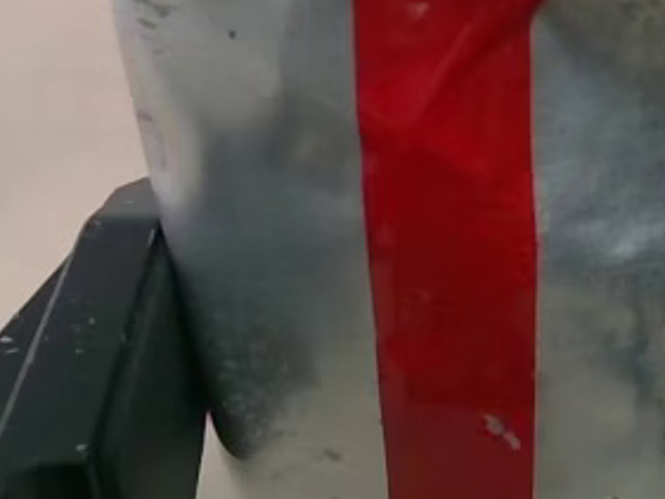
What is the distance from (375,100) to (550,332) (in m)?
0.022

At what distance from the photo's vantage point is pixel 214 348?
7.9 cm

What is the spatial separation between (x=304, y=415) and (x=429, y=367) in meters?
0.013

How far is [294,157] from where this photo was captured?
0.206 ft

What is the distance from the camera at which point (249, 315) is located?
7.3cm

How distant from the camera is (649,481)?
0.082 metres

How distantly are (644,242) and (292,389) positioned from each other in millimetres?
29

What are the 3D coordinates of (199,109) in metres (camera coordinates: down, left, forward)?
(-0.010, 0.009, 0.064)

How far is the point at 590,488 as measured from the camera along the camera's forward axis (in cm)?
7.9

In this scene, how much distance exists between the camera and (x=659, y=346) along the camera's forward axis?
70 millimetres

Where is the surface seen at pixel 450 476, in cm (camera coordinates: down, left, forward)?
(1.8, -1.0, 7.7)

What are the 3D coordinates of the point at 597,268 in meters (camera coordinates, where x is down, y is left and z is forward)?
(0.001, -0.018, 0.064)

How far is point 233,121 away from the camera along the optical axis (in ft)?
0.208

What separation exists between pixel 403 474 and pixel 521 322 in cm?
1.9

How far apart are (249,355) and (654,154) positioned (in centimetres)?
3.5

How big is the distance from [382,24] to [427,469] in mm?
38

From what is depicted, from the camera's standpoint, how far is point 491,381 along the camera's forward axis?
0.070 m

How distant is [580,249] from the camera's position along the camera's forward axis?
0.063 meters
